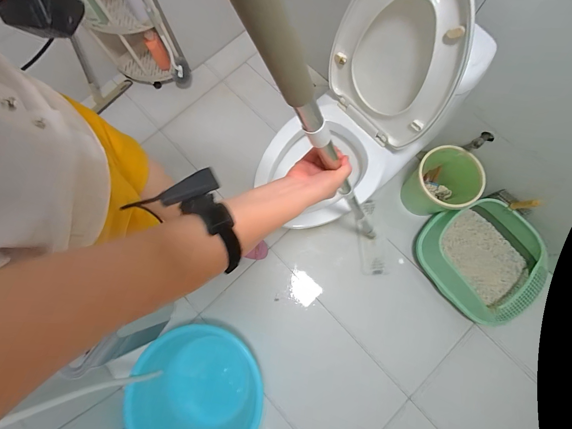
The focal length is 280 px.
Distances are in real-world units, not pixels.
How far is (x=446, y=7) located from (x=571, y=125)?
0.561 meters

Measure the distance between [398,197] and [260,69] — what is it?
86.3cm

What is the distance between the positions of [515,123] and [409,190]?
1.243ft

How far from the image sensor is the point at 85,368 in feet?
2.446

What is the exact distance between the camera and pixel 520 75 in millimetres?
775

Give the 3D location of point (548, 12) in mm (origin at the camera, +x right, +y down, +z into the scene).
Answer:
(613, -473, 653)

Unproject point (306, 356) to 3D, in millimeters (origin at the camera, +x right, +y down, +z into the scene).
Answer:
(92, 637, 1252)

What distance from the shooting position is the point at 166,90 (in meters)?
1.320

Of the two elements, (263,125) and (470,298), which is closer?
(470,298)

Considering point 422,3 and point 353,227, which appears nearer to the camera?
point 422,3

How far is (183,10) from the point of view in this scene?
1.172 m

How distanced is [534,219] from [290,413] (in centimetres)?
113.0

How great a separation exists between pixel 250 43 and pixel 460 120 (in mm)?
935

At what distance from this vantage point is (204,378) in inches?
41.29

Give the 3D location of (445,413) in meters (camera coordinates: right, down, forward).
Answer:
(0.602, 0.749, 1.052)

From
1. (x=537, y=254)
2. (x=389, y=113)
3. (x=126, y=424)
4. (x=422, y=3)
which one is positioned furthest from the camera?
(x=537, y=254)

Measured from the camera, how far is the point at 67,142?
32.2 centimetres

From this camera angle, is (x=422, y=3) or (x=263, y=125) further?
(x=263, y=125)

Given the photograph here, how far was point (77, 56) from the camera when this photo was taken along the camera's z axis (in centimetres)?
99.3

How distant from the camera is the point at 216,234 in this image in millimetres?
318

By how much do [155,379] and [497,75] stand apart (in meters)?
1.492

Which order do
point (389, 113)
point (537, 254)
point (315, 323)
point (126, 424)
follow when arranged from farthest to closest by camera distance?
1. point (315, 323)
2. point (537, 254)
3. point (126, 424)
4. point (389, 113)

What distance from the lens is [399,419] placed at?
105.5 centimetres
